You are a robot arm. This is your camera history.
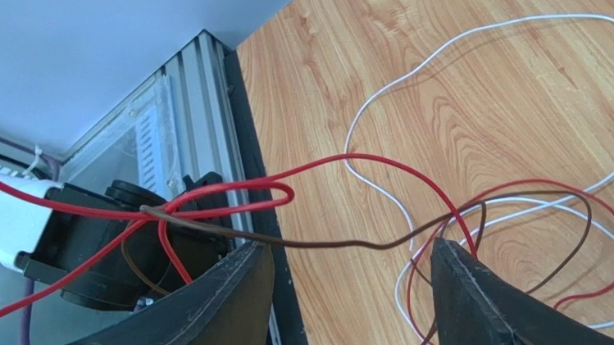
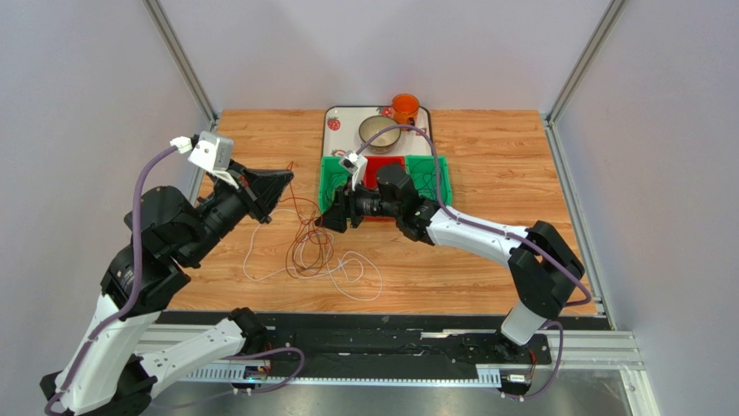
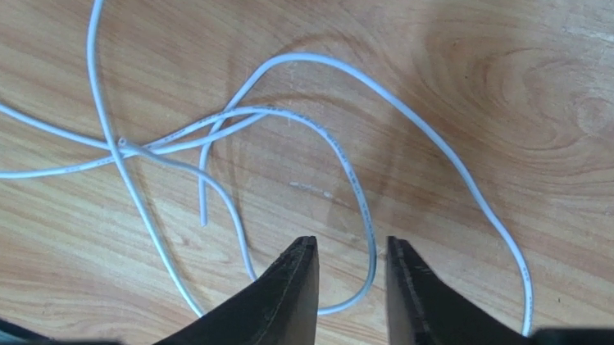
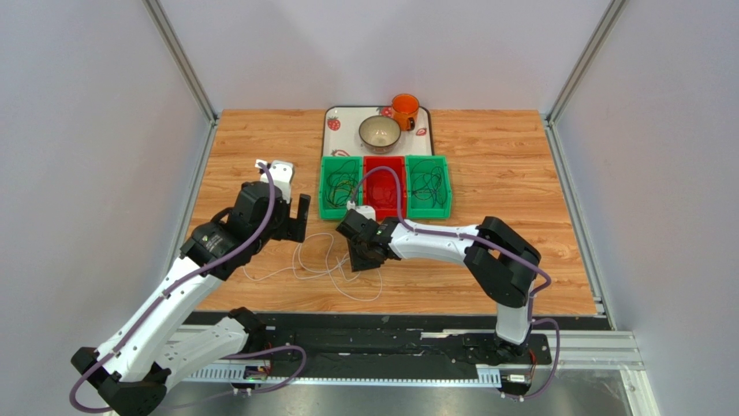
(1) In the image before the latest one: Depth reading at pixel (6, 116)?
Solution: 18.2 cm.
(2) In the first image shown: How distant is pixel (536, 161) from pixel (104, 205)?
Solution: 28.9 cm.
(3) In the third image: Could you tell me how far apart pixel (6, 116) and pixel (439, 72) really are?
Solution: 14.1 cm.
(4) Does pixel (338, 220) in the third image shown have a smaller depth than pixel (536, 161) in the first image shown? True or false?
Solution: True.
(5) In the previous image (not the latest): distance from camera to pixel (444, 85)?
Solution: 13.1 cm.
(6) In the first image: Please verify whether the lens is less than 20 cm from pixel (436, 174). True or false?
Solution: False.
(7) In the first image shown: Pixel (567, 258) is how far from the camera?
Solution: 26.9 cm.
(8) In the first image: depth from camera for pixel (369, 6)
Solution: 48.8 cm.
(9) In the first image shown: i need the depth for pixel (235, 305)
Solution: 10.7 cm.
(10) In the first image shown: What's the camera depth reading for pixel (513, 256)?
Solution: 31.8 cm.
